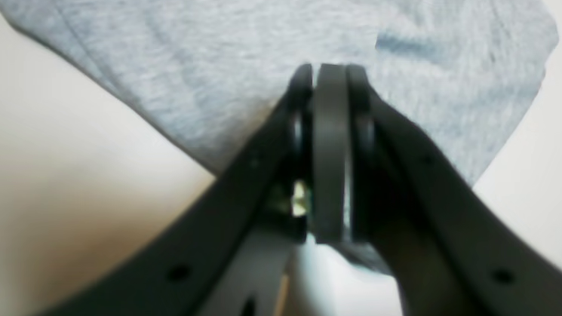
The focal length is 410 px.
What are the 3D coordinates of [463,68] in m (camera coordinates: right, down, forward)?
(0.084, -0.041, 0.179)

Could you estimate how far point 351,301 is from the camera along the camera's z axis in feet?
0.54

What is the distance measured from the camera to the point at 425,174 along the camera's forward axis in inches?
3.04

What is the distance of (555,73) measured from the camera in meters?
0.18

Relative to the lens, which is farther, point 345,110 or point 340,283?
point 340,283

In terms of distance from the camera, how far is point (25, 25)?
0.509 feet

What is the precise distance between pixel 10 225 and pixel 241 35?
10.3 centimetres

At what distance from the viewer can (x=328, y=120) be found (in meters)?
0.09

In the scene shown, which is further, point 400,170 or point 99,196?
point 99,196

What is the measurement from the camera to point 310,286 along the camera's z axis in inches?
6.43

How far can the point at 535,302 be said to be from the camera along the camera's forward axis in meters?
0.05

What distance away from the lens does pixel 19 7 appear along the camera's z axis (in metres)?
0.15

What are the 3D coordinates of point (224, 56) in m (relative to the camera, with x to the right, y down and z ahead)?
(-0.021, -0.039, 0.160)

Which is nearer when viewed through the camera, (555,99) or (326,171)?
(326,171)

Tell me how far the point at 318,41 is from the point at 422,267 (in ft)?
0.39

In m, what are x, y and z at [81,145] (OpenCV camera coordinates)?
(-0.070, -0.005, 0.160)

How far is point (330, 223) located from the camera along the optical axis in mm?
95

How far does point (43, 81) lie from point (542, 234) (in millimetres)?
214

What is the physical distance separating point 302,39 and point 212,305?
127 millimetres

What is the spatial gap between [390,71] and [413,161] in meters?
0.10

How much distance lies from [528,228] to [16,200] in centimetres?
20.3
